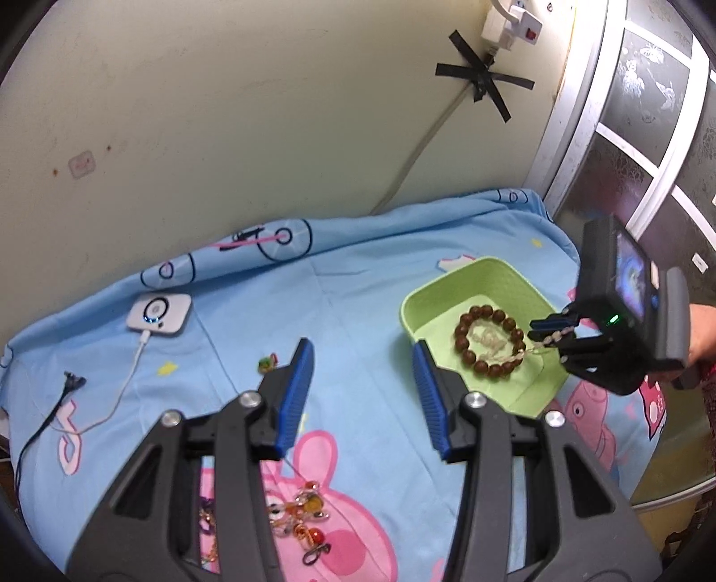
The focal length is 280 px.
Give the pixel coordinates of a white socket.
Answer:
(513, 24)

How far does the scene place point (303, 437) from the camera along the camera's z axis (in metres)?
0.221

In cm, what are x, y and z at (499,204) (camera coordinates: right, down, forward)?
(25.5, -14.8, 45.3)

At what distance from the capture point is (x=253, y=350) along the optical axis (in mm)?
271

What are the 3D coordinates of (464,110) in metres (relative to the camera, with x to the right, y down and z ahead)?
(0.150, -0.252, 0.324)

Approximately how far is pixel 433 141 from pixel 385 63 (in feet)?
0.472

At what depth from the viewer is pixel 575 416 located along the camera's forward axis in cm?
23.3

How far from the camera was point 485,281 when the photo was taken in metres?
0.330

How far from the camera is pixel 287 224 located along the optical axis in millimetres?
328

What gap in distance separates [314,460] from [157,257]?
0.964 ft

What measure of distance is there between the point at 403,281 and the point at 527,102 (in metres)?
0.407

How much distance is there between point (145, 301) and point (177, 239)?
98 millimetres

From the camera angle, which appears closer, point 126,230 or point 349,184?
point 126,230

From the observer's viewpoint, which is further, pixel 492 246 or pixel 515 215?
pixel 515 215

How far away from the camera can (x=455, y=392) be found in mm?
83

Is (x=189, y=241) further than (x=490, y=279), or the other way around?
(x=490, y=279)

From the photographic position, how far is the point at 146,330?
0.258m

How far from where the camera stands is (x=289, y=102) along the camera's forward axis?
0.231 meters
